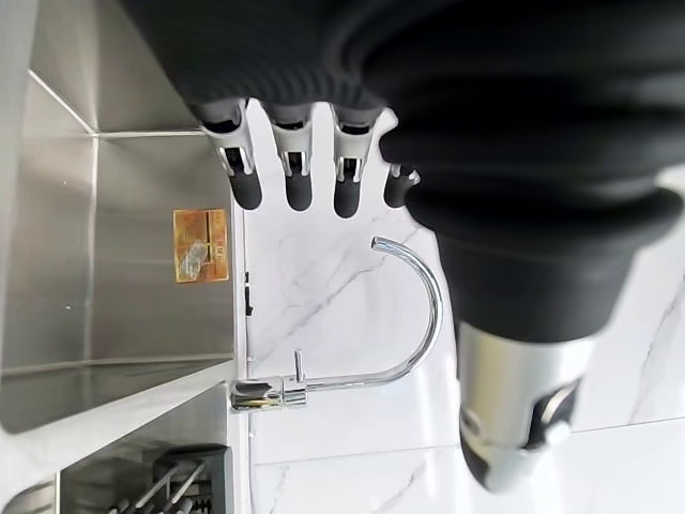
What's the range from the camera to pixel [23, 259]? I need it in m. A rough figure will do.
0.36
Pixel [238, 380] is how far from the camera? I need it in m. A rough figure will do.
0.45
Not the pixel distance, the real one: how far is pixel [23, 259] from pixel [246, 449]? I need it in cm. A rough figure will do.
40
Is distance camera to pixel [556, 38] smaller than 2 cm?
no
